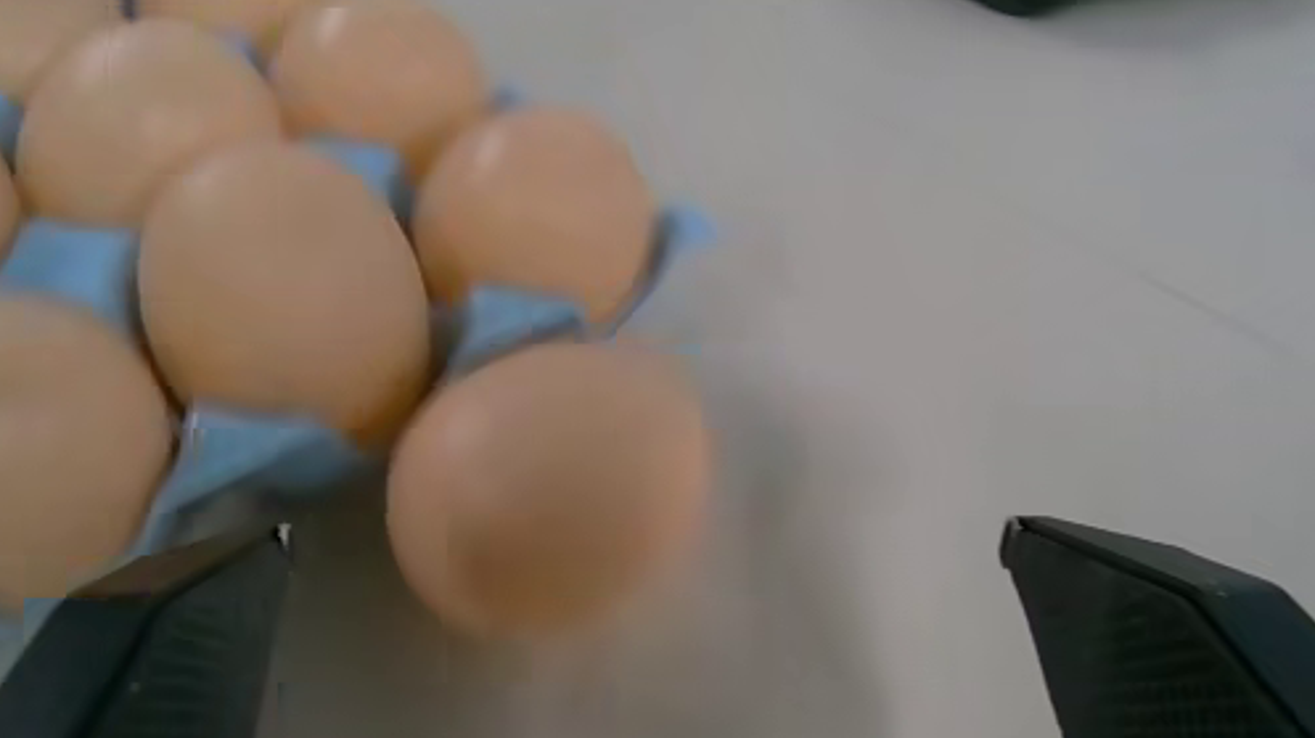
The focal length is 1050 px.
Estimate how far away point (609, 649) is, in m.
0.142
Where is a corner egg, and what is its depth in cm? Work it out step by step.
Pixel: (144, 99)
Opposite edges: (23, 186), (237, 53)
Span in pixels = √((237 − 23)² + (186 − 53)²) = 252 px
Real span ≈ 3.7 cm
Depth = focal length × real span / span in pixels = 1050 × 3.7 / 252 = 15.4 cm
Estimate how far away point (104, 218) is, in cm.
14.4
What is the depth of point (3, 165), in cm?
14.8
